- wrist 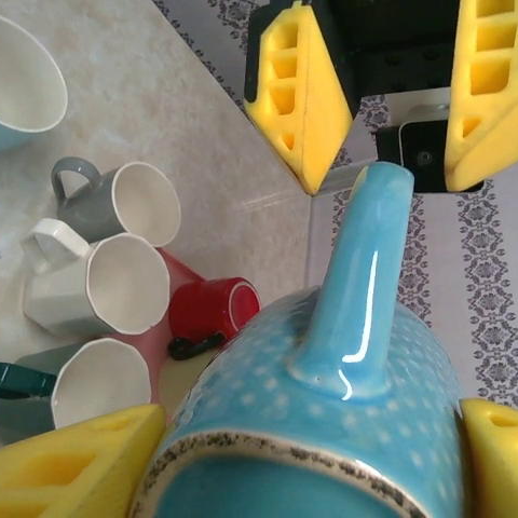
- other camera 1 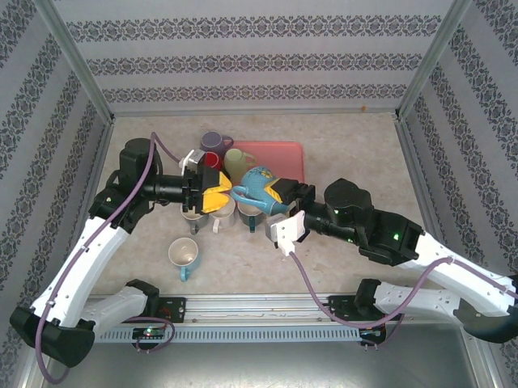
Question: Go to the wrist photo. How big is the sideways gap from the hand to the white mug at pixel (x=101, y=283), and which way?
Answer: Left 17.2 cm

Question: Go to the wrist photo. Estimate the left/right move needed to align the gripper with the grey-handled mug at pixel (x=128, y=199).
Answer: Left 16.8 cm

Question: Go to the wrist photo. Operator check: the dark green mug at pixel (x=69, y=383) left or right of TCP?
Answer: Left

